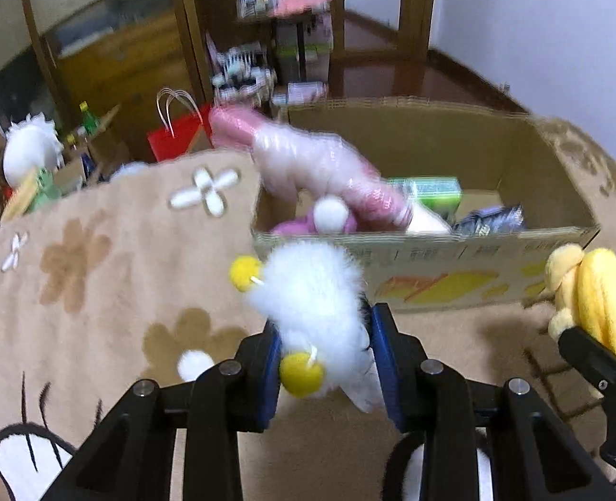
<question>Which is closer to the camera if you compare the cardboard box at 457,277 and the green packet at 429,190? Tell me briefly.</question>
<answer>the cardboard box</answer>
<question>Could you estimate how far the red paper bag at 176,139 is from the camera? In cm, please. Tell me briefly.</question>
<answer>About 71.3 cm from the camera.</answer>
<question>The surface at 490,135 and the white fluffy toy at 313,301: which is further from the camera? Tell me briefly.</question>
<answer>Looks like the surface at 490,135.</answer>
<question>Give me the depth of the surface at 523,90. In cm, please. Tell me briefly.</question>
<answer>Roughly 107.6 cm.</answer>
